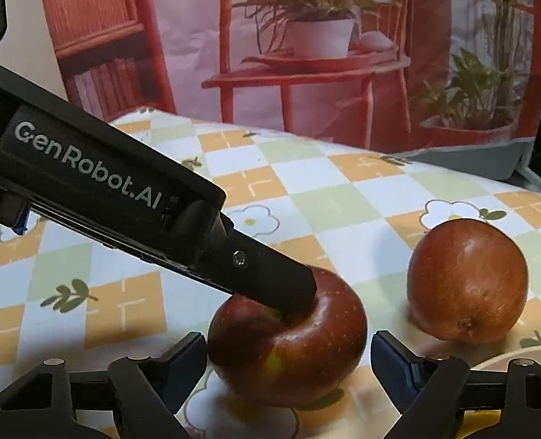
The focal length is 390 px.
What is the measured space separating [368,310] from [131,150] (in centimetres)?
17.4

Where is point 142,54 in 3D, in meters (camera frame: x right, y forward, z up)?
(-0.243, 0.658, 0.315)

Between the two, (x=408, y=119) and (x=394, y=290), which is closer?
(x=394, y=290)

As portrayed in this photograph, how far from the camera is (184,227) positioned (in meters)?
0.082

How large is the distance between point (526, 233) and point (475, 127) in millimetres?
802

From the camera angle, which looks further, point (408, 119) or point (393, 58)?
point (408, 119)

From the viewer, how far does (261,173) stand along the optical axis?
1.129ft

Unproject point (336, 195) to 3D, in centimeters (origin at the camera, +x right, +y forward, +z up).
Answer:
(5.3, 30.7, 2.0)

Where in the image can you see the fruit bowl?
(539, 354)

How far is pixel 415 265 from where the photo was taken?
0.586 feet

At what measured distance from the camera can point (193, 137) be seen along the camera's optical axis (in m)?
0.429

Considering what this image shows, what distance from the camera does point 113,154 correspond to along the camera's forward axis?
0.071 meters

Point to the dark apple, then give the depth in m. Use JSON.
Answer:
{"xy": [288, 347], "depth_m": 0.122}

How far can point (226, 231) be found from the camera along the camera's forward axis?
0.107m

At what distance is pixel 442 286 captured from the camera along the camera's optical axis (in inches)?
6.37

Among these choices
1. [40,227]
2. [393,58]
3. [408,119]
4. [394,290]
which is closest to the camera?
[394,290]

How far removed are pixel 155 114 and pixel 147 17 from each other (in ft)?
0.840

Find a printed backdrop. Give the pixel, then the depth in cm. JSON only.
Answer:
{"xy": [307, 16], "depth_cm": 68.9}

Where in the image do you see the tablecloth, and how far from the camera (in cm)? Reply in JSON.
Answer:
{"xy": [125, 310], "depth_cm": 22.8}

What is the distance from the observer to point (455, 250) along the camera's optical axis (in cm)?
16.4

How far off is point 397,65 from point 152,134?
23.29 inches
